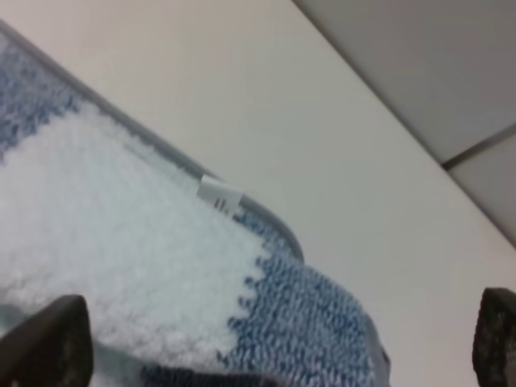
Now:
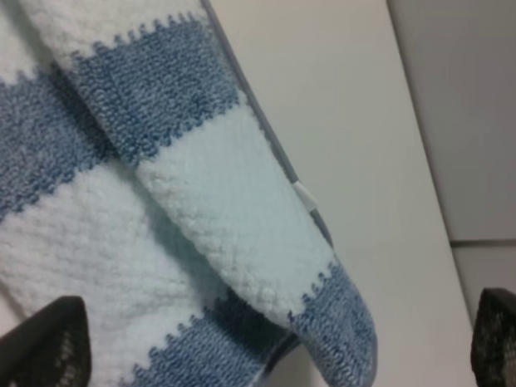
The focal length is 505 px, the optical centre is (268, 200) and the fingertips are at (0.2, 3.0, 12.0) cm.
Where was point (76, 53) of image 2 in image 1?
out of view
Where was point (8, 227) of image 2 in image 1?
out of view
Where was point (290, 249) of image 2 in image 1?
[189, 265]
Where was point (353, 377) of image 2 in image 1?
out of view
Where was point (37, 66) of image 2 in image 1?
out of view
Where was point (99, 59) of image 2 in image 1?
out of view
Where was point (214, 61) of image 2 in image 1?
[3, 77]
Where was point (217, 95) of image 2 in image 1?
[14, 114]
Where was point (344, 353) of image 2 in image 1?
[321, 374]
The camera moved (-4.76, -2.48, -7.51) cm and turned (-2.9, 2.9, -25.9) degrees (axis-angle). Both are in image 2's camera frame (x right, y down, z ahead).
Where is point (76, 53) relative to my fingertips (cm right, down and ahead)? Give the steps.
Same point in image 1: out of view, so can't triangulate
Estimated depth ≈ 20.5 cm
Right of the camera = (x - centre x) * depth / focal length = (76 - 268) * 20.5 / 505 = -7.8 cm
Down from the camera = (y - centre y) * depth / focal length = (53 - 200) * 20.5 / 505 = -6.0 cm
Offset = (right, down, depth) - fingertips = (-7.8, -6.0, 20.5) - (0.2, 3.0, 12.0) = (-8.0, -9.0, 8.5) cm
Between the fingers? no
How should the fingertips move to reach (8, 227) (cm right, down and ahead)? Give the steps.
Same point in image 1: out of view, so can't triangulate
Estimated depth ≈ 21.5 cm
Right of the camera ≈ -10.9 cm
Down from the camera ≈ 1.1 cm
Offset = (right, down, depth) - fingertips = (-10.9, 1.1, 21.5) - (0.2, 3.0, 12.0) = (-11.1, -1.9, 9.5) cm
Between the fingers? no
